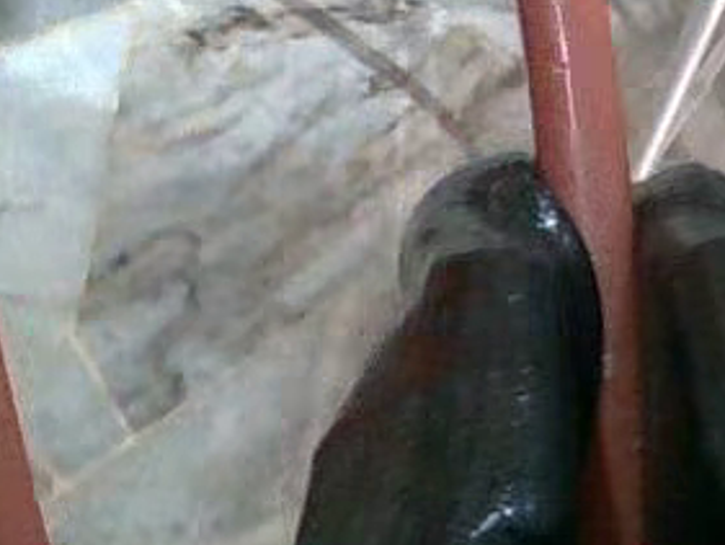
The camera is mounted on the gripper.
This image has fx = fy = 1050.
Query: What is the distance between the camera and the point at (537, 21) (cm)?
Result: 8.6 centimeters.
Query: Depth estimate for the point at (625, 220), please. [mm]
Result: 82 millimeters.
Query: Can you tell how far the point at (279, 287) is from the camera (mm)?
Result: 906 millimeters.
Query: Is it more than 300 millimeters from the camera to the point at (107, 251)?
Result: Yes.
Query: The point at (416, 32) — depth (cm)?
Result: 107.4 centimeters.
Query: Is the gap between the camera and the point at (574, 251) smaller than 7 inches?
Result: Yes.
